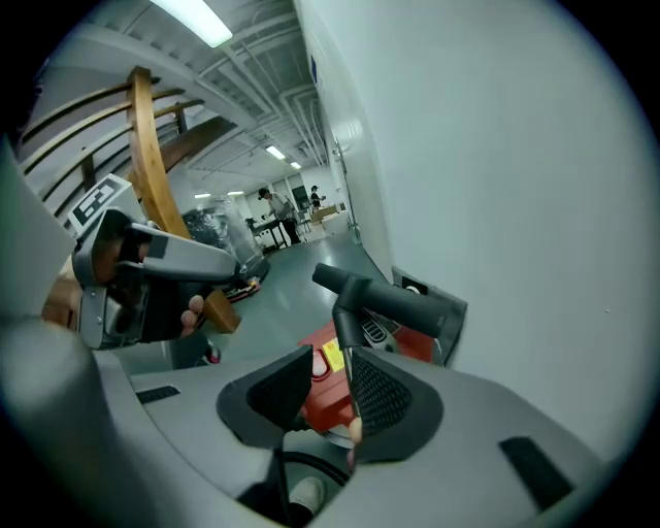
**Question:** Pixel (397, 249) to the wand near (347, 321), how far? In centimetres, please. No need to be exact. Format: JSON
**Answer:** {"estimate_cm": 51}

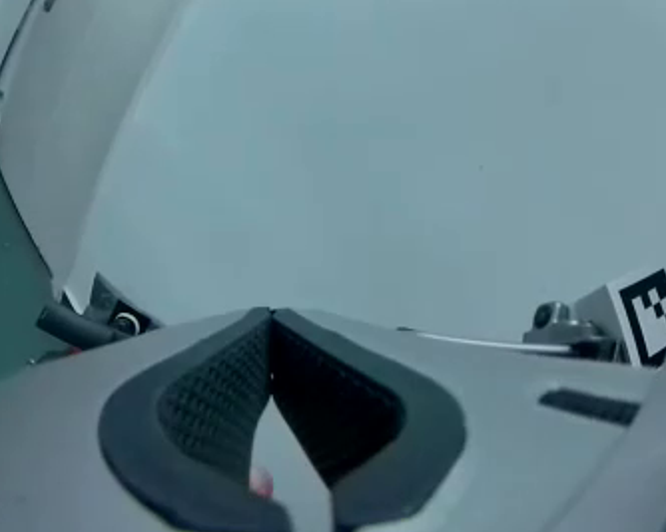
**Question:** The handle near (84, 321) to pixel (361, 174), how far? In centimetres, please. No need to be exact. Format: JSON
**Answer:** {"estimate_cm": 49}

